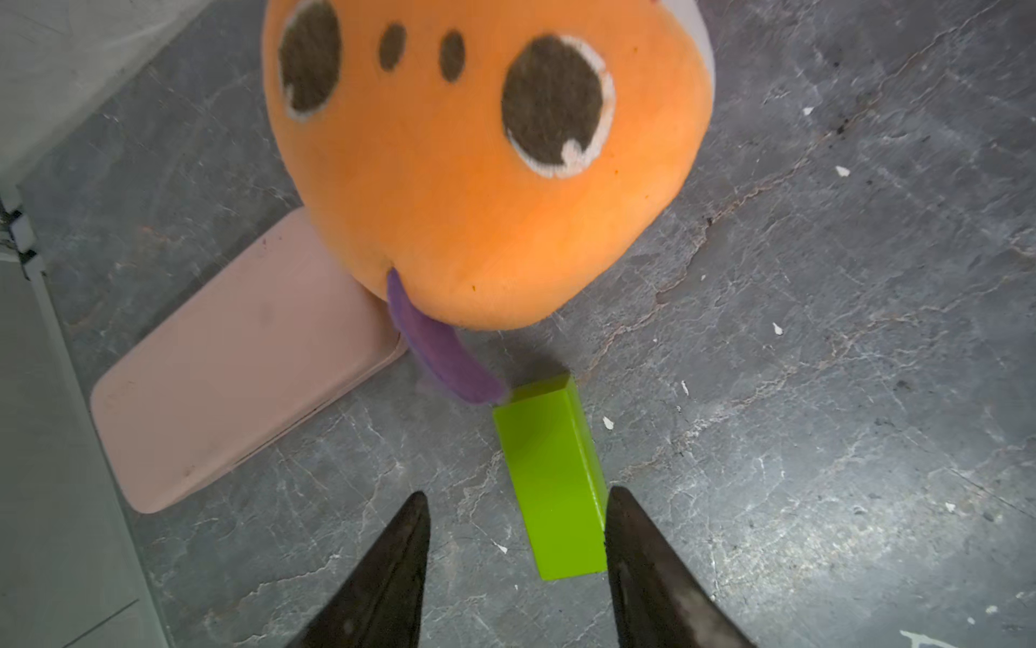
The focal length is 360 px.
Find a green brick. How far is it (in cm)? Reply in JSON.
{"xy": [545, 483], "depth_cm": 12.6}
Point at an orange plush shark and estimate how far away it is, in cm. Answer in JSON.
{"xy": [483, 167], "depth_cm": 7.3}
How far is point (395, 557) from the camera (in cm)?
7.1
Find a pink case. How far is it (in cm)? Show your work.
Position in the image: (242, 359)
Endpoints: (186, 300), (279, 437)
Size in the image = √((279 - 186)² + (437 - 300)²) = 166 px
True size ≈ 7.0 cm
Depth = focal length × true size / size in the image = 360 × 7.0 / 166 = 15.2 cm
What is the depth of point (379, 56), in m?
0.073
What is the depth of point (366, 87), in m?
0.074
